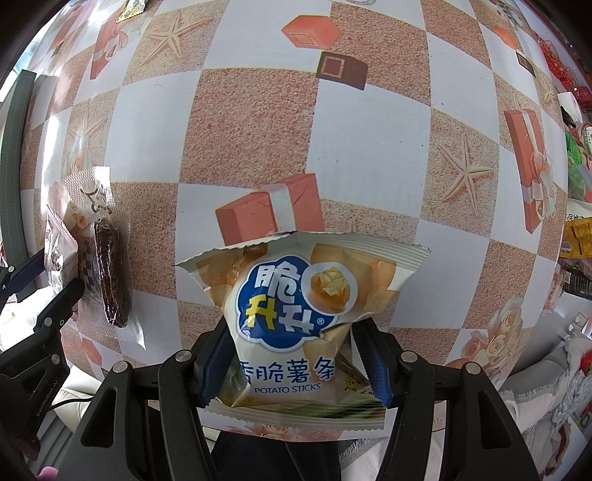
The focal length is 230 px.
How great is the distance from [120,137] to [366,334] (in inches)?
7.00

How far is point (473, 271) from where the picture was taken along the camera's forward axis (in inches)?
4.84

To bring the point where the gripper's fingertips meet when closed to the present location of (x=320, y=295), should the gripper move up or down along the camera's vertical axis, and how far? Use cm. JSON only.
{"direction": "up", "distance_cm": 2.3}

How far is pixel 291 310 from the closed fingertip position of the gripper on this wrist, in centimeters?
6.2

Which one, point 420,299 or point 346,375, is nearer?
point 346,375

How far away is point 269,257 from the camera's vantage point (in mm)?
76

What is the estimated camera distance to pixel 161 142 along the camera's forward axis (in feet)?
0.338

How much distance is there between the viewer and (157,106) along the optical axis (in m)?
0.096

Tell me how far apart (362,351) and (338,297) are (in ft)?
0.110

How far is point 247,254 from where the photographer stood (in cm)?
8.0

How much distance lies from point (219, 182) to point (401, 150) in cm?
9.9

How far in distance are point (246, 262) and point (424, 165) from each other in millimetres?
108

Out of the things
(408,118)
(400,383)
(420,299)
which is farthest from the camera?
(420,299)

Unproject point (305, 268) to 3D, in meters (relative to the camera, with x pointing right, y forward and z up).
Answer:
(0.002, 0.075, -0.005)

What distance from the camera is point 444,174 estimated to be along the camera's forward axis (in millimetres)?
108

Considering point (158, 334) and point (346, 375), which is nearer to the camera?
point (346, 375)

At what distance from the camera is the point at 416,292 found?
0.407 feet

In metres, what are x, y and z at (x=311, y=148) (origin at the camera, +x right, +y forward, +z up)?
(0.007, 0.106, 0.052)

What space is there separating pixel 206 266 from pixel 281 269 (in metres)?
0.030

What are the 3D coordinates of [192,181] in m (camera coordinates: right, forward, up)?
(-0.056, 0.110, 0.038)

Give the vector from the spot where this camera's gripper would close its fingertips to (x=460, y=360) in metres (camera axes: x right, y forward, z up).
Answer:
(0.139, 0.013, -0.056)

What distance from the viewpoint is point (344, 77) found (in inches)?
3.71

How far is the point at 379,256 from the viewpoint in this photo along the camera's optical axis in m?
0.077

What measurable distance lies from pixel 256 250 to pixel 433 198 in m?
0.102

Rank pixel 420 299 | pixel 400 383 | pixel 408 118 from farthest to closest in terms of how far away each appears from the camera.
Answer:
pixel 420 299 > pixel 408 118 > pixel 400 383

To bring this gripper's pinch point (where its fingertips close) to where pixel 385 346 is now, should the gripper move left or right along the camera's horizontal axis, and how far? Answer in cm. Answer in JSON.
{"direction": "right", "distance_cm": 3.3}
